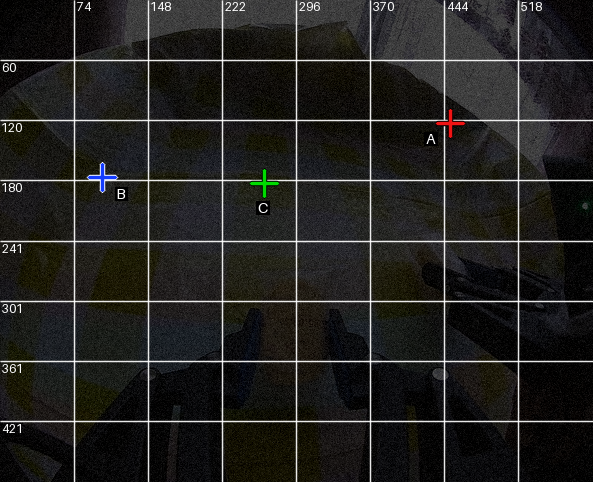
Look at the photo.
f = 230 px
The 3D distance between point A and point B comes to 64.0 cm.
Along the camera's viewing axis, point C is 23.2 cm out.
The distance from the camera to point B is 18.3 cm.
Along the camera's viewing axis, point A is 36.1 cm out.
